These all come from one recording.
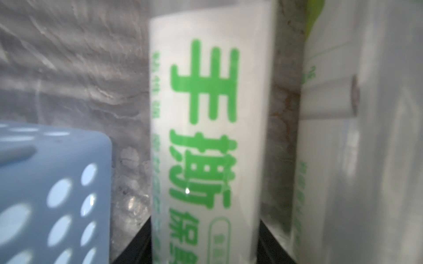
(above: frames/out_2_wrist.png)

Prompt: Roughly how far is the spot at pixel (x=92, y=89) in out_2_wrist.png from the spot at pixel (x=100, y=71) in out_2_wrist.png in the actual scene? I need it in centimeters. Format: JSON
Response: {"answer_cm": 1.1}

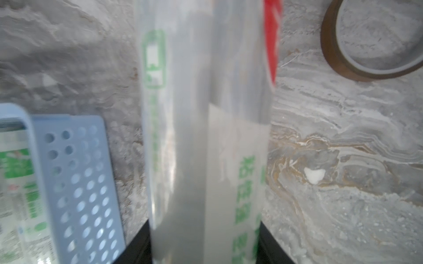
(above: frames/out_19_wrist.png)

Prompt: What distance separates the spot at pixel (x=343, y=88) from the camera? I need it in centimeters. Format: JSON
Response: {"answer_cm": 15.6}

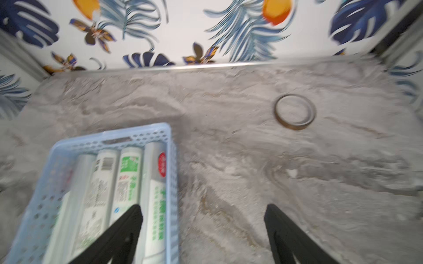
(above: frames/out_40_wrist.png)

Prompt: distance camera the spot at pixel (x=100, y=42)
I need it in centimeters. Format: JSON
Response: {"answer_cm": 49.7}

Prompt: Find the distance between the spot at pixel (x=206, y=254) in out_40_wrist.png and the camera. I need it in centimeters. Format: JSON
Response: {"answer_cm": 26.8}

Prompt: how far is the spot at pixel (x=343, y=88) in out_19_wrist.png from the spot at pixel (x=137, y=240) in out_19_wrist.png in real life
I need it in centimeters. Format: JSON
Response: {"answer_cm": 21.5}

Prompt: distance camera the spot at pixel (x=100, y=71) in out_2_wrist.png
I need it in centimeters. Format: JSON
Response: {"answer_cm": 8.6}

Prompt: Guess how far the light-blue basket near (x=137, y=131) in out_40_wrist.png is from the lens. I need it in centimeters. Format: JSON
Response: {"answer_cm": 32.6}

